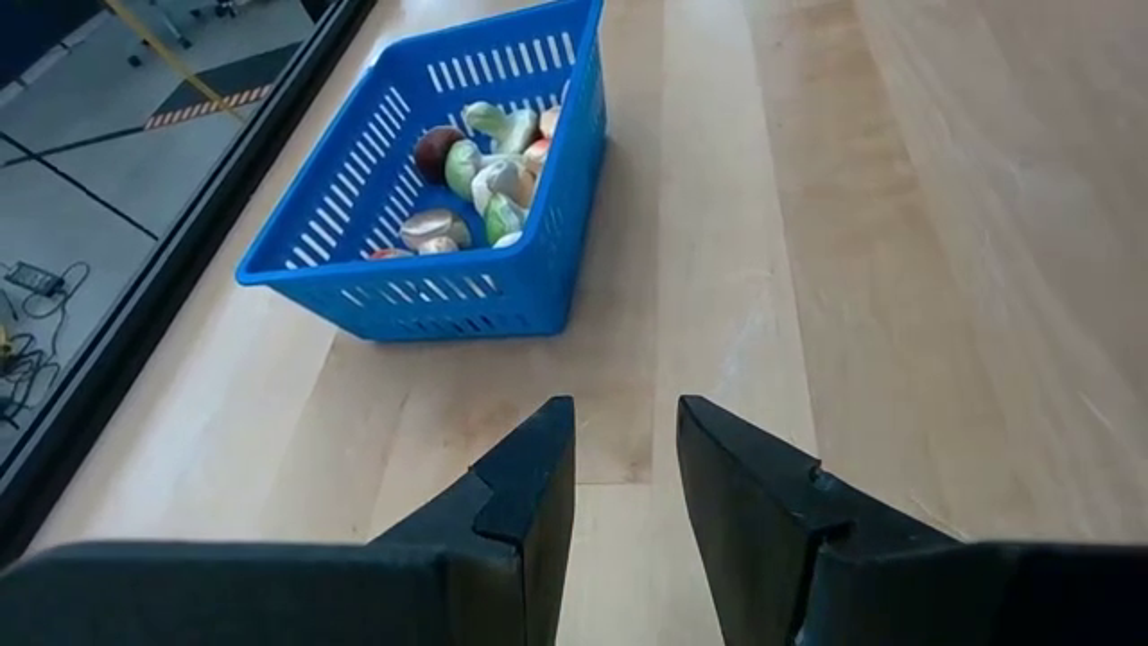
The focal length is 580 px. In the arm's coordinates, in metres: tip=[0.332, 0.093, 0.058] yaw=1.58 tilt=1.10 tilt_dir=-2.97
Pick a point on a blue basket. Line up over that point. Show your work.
Blue basket: pixel (479, 293)
Where the gripper would land: (690, 551)
Offset right in the picture ≈ -0.052 m
Offset up in the picture ≈ 0.074 m
Picture right, in the arm's axes = (cos(yaw), sin(yaw)) = (cos(1.58), sin(1.58)) = (-0.009, 1.000)
Picture up, in the arm's axes = (-sin(yaw), cos(yaw)) = (-1.000, -0.009)
Move = offset right × picture right + offset up × picture up = -0.052 × (-0.009, 1.000) + 0.074 × (-1.000, -0.009) = (-0.074, -0.053) m
Target = tip + move = (0.332, 0.093) + (-0.074, -0.053) = (0.258, 0.040) m
Distance to move = √((-0.074)² + (-0.053)²) = 0.091 m
Already lined up (within 0.02 m)? 0.091 ≥ 0.02, so no
